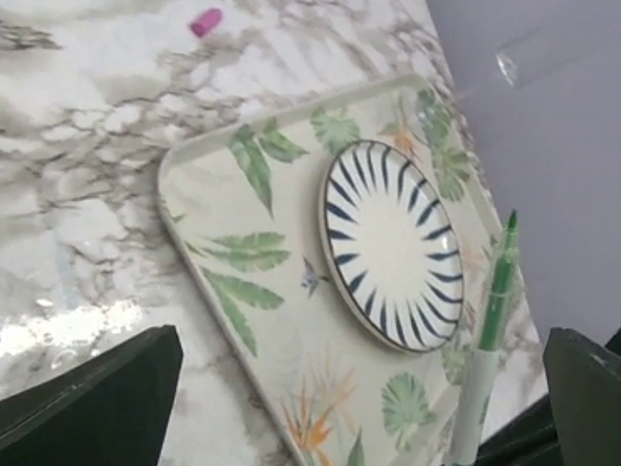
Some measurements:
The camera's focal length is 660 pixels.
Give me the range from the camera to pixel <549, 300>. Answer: 84.8cm.
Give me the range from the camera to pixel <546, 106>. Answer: 84.2cm.
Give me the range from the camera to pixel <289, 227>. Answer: 52.9cm.
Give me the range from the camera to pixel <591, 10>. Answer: 79.9cm.
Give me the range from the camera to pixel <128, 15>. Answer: 48.9cm.
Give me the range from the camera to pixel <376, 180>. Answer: 62.0cm.
